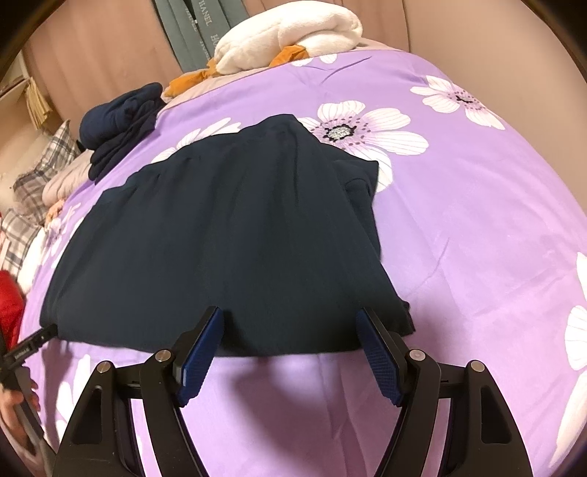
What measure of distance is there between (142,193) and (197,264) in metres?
0.212

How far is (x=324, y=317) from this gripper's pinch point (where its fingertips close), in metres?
0.018

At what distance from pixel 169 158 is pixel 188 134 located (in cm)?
16.0

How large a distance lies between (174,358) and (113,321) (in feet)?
0.521

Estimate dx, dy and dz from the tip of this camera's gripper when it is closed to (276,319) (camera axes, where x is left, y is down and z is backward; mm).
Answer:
(10, 4, -3)

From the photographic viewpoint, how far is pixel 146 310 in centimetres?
15.6

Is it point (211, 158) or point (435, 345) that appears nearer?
point (435, 345)

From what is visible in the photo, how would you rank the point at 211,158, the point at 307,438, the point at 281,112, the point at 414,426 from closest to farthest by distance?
the point at 414,426 < the point at 307,438 < the point at 211,158 < the point at 281,112

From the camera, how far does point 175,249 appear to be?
174 mm

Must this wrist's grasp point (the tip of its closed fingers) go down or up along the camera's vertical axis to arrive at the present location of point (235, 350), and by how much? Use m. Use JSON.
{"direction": "down", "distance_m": 0.029}

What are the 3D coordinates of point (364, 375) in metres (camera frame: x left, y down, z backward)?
(-0.044, 0.075, -0.118)

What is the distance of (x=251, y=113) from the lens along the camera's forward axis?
0.408 metres

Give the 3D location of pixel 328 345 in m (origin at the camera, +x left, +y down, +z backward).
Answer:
(-0.022, 0.056, -0.127)

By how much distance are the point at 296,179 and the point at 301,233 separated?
2.19 inches

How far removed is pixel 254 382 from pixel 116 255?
0.677 feet

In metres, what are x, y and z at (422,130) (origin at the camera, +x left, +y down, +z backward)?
(-0.182, -0.168, -0.244)

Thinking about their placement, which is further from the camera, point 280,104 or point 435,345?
point 280,104

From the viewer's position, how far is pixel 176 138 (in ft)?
1.500

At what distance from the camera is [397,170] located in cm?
20.9

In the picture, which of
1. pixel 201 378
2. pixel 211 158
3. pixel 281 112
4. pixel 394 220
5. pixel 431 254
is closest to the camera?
pixel 201 378

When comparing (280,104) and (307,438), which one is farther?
(280,104)

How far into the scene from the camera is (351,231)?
5.55 inches

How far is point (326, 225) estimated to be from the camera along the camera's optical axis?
14.7cm

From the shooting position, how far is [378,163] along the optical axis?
0.700 feet

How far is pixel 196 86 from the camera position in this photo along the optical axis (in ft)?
1.683

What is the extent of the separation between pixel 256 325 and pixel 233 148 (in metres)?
0.232

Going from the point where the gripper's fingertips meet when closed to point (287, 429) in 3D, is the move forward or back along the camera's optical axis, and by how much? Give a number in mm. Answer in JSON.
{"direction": "back", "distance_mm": 21}
